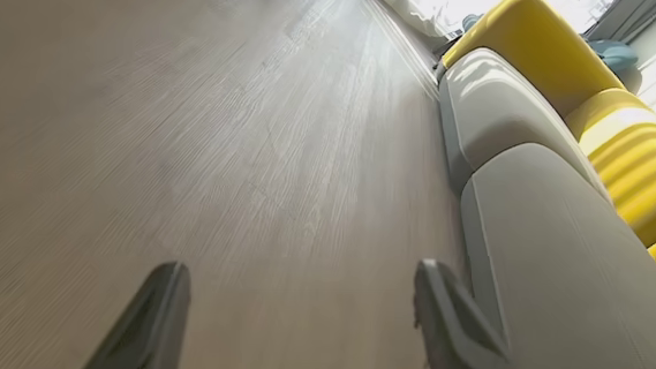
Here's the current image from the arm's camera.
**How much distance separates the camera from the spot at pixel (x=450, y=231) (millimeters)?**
About 1759 millimeters

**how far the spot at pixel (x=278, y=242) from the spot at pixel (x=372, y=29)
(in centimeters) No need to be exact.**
About 223 centimeters

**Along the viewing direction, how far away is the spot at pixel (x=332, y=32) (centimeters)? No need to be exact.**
About 241 centimeters

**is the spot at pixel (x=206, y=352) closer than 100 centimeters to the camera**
Yes

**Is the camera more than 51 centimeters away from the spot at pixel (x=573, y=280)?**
Yes

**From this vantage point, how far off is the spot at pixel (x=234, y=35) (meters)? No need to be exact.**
About 1.60 meters

